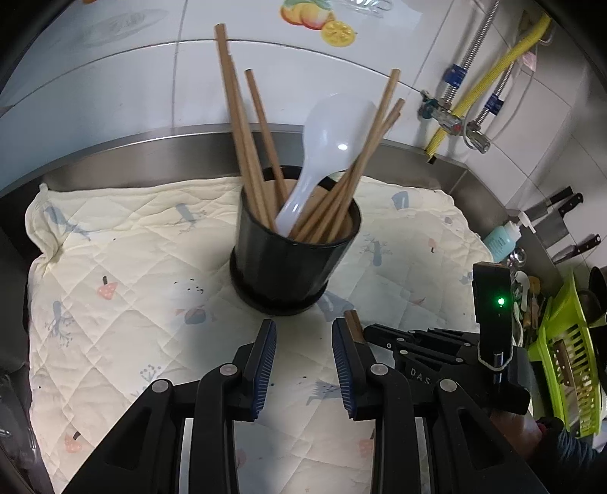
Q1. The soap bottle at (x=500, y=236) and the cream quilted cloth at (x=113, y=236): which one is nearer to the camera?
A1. The cream quilted cloth.

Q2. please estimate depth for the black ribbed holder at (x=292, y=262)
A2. About 0.174 m.

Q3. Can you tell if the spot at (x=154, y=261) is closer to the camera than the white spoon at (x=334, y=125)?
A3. No.

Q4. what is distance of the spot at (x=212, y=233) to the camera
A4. About 0.274 m.

